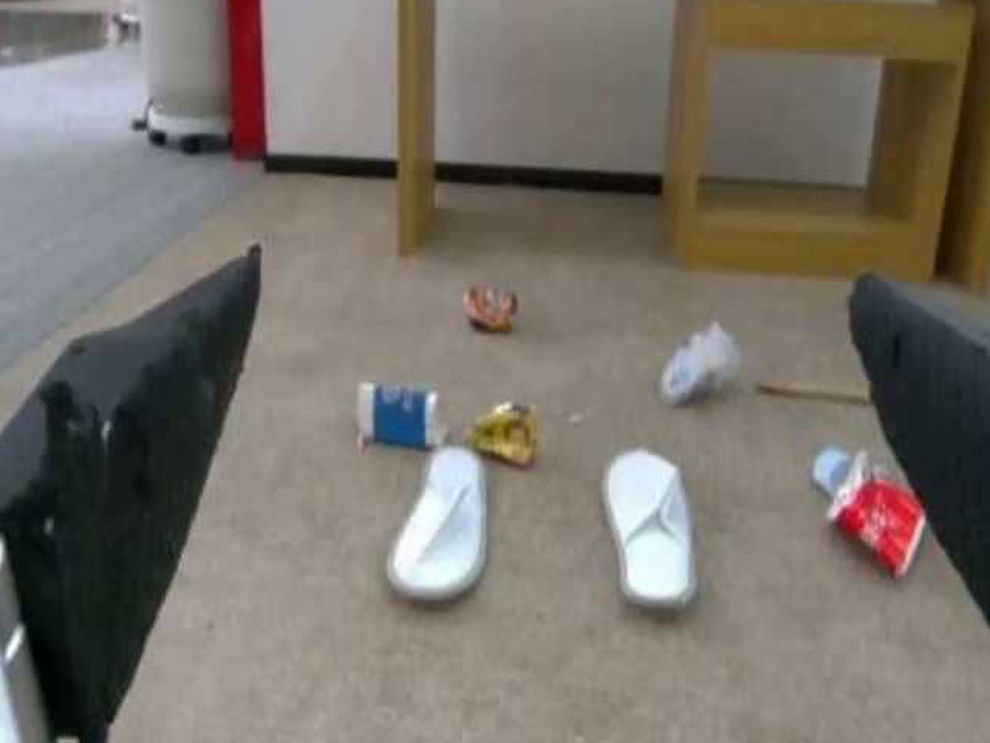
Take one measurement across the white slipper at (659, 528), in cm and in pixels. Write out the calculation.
Physical span ≈ 9.3 cm
Opposite edges: (614, 537), (690, 522)
Apparent span = √((690 − 614)² + (537 − 522)²) = 77 px
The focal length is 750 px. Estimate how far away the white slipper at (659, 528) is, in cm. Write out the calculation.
Distance from the camera = focal length × physical span / apparent span = 750 × 9.3 / 77 = 90.6 cm
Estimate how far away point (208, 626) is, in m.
0.758
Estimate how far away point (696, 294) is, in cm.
156.1
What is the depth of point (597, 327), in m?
1.408
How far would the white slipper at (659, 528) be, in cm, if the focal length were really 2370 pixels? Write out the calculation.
Distance from the camera = focal length × physical span / apparent span = 2370 × 9.3 / 77 = 286.2 cm
